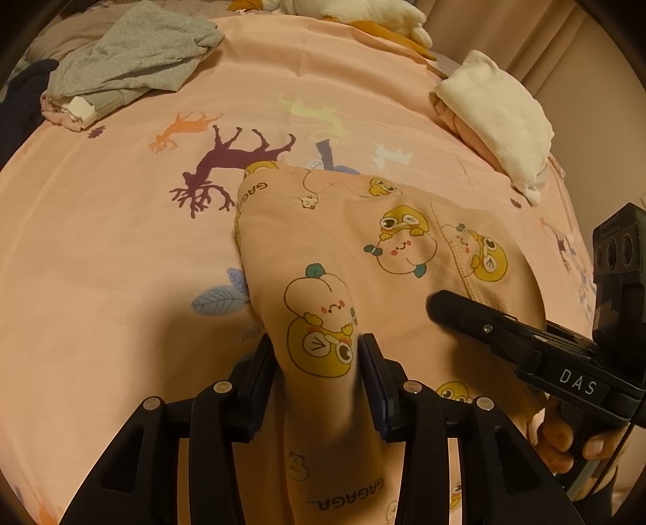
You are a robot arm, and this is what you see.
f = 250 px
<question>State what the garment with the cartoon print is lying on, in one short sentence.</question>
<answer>It is lying on a deer-print bedsheet.</answer>
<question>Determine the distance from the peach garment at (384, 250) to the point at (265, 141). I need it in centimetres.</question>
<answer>15.4 cm.</answer>
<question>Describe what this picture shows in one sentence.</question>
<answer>Black grippers, one of them hand-held, reach toward a peach garment with yellow cartoon characters on a bed with a deer-print sheet, with other folded fabrics nearby.</answer>
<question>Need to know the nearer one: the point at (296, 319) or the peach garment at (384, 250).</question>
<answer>The point at (296, 319).</answer>
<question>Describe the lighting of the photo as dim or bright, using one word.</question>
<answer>Dim</answer>
